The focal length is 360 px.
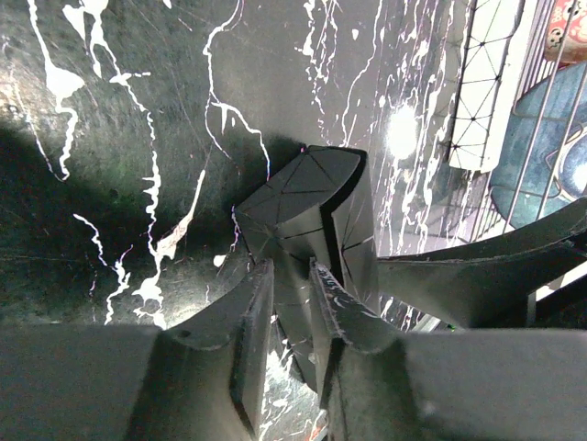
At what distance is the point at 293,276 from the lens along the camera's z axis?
0.15 m

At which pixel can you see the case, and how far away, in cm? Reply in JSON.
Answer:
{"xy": [313, 197], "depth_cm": 13.9}

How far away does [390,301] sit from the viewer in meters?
0.33

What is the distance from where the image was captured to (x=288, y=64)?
0.15 meters

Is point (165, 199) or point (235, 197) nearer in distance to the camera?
point (165, 199)

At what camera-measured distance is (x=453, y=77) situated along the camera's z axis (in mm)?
288

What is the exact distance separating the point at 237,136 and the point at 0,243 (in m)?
0.08

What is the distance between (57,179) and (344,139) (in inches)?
5.42

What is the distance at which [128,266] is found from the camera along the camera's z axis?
118 mm

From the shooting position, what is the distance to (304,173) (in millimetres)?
153

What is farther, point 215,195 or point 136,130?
point 215,195

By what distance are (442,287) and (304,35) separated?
0.465 feet

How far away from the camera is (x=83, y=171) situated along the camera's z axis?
0.324 ft

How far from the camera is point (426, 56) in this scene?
240 mm

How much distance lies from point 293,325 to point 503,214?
0.35 meters

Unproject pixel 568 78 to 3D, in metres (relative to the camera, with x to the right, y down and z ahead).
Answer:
(0.284, -0.151, 0.368)

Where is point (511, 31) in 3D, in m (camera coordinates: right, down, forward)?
(0.166, -0.147, 0.271)

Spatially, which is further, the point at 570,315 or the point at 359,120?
the point at 359,120
